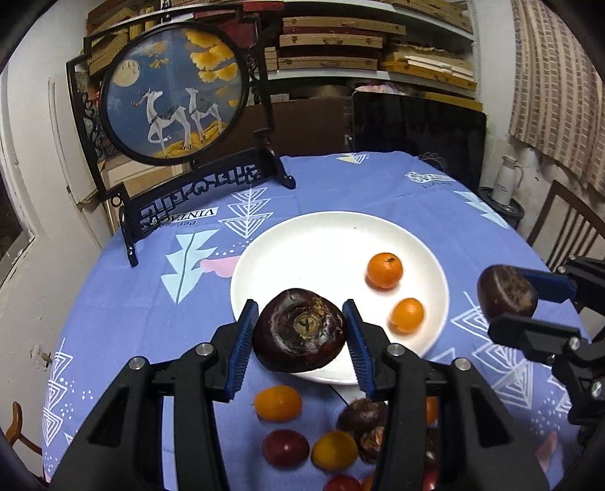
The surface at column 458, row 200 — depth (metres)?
The surface at column 458, row 200 appears at a camera distance of 0.415 m.
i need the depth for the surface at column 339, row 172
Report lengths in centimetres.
The surface at column 339, row 172 sits 56.1 cm from the camera.
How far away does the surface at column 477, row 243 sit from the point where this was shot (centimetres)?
The surface at column 477, row 243 sits 31.7 cm from the camera.
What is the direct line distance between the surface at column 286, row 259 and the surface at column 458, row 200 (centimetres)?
From the surface at column 286, row 259 to the surface at column 458, row 200 it is 39.9 cm.
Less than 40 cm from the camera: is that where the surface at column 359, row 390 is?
Yes.
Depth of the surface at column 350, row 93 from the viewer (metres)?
The surface at column 350, row 93 is at a depth of 1.057 m.
